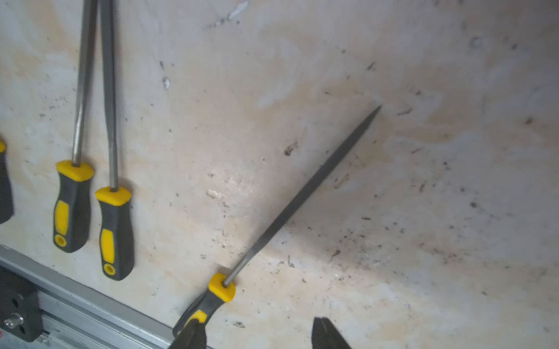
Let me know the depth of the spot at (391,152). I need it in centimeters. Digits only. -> 9.7
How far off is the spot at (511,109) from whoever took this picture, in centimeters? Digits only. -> 8.6
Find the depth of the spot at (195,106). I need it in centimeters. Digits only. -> 10.4
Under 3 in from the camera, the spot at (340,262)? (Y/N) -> N
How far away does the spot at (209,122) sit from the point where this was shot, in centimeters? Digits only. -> 10.5
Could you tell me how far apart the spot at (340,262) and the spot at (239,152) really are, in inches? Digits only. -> 2.9
